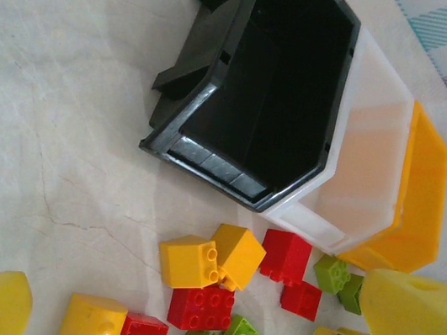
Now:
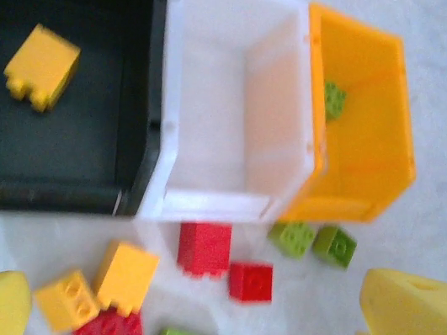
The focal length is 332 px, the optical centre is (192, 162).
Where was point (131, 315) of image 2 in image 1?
[232, 293]
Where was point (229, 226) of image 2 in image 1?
[311, 247]
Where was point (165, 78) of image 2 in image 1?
[339, 116]
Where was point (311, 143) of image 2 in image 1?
[394, 203]
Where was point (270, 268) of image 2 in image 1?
[320, 292]
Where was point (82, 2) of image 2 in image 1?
[262, 25]
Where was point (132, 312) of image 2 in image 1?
[234, 291]
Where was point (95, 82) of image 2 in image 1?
[250, 91]
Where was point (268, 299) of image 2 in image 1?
[311, 318]
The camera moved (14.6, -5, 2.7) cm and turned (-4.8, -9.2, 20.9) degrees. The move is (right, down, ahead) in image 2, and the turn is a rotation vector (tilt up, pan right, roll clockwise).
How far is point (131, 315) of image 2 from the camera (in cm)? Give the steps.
In image 1: (232, 293)
Lens distortion: small
Without the rotation = (232, 293) rotated by (4.8, 9.2, -20.9) degrees = (325, 235)
Shift in x = 325 − 131 = 194 px
Pixels from centre = 325 − 192 = 133 px
Depth = (focal length × move right − pixels from centre × move ahead) ÷ shift = (332 × 14.6 − 133 × 2.7) ÷ 194 = (4847.2 − 359.1) ÷ 194 = 4488.1 ÷ 194 = 23.1 cm
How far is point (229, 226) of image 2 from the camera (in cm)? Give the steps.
In image 1: (311, 247)
Lens distortion: small
Without the rotation = (311, 247) rotated by (4.8, 9.2, -20.9) degrees = (392, 163)
Shift in x = 392 − 229 = 163 px
Pixels from centre = 392 − 192 = 200 px
Depth = (focal length × move right − pixels from centre × move ahead) ÷ shift = (332 × 14.6 − 200 × 2.7) ÷ 163 = (4847.2 − 540) ÷ 163 = 4307.2 ÷ 163 = 26.4 cm
